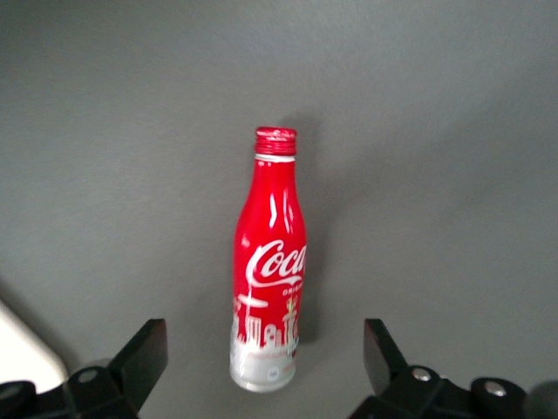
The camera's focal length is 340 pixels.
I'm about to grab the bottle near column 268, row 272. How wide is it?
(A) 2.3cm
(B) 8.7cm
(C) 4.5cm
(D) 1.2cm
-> C
